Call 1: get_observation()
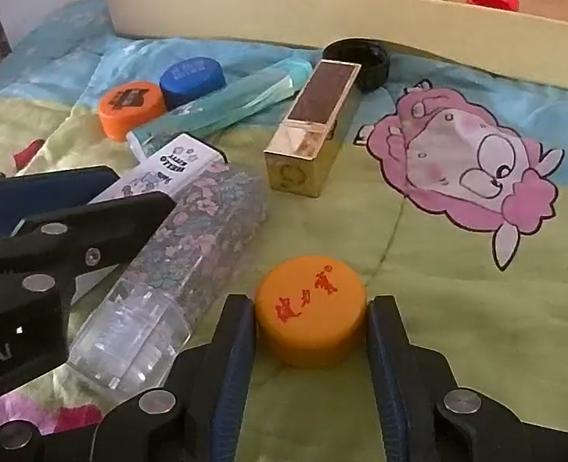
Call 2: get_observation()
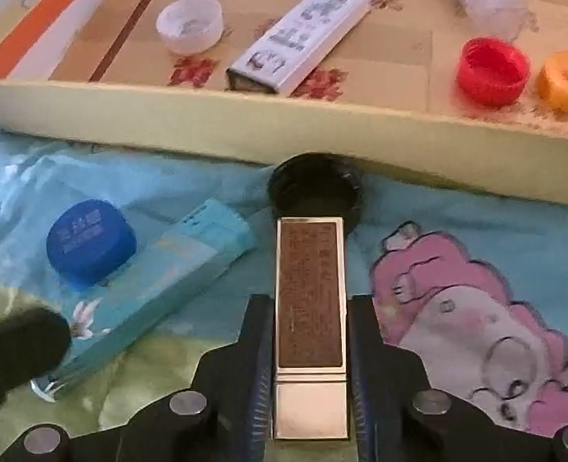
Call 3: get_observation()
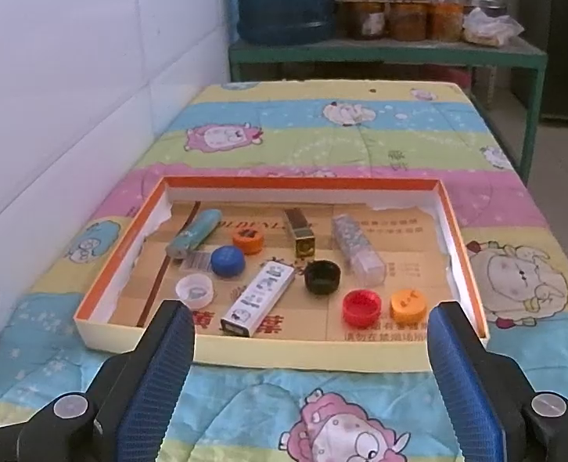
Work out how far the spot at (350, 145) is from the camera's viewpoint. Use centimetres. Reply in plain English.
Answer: The spot at (350, 145) appears at a camera distance of 64.2 cm.
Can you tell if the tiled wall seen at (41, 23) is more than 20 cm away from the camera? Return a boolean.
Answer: True
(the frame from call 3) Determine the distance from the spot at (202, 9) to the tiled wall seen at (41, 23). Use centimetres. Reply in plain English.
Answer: The estimated distance from the tiled wall seen at (41, 23) to the spot at (202, 9) is 56.7 cm.
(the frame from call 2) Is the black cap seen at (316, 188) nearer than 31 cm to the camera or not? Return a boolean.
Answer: True
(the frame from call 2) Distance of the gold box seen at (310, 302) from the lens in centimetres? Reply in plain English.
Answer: The photo places the gold box seen at (310, 302) at a depth of 11.7 cm.
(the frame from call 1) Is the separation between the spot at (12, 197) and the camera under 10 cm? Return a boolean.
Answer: False
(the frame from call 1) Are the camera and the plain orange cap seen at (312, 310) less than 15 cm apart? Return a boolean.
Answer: True
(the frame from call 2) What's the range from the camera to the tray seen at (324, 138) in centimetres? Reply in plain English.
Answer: The tray seen at (324, 138) is at a depth of 14.8 cm.
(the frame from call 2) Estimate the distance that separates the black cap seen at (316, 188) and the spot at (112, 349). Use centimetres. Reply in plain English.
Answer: The distance separating the black cap seen at (316, 188) and the spot at (112, 349) is roughly 7.9 cm.
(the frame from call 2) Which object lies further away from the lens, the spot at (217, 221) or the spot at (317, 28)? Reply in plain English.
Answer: For the spot at (217, 221) versus the spot at (317, 28), the deeper object is the spot at (317, 28).
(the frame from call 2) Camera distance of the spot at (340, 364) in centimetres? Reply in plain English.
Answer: The photo places the spot at (340, 364) at a depth of 10.8 cm.
